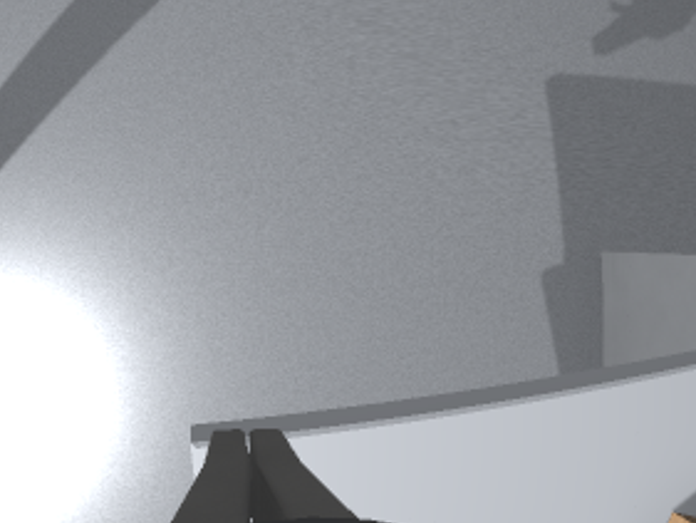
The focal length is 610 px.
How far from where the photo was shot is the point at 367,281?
105.7cm

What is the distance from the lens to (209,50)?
3.243 ft

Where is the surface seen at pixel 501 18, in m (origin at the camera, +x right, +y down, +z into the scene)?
(0.311, -0.466, 1.114)

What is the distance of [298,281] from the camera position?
1029 millimetres

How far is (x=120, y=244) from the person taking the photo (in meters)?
0.96

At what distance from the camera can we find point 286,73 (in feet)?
3.34

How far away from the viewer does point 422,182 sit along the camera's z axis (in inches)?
42.42

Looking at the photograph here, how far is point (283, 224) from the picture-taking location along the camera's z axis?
1.02m

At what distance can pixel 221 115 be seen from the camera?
0.99 meters

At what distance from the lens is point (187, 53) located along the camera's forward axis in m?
0.98
